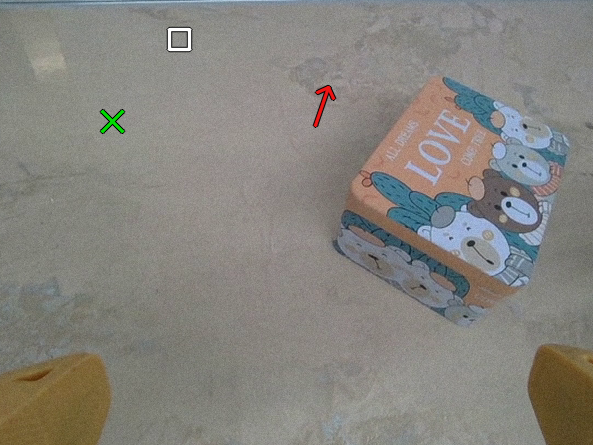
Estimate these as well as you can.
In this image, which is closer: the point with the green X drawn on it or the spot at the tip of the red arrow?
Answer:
point with the green X drawn on it
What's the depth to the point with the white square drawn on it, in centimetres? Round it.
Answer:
47
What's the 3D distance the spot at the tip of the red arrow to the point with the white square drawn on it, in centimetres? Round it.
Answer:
17
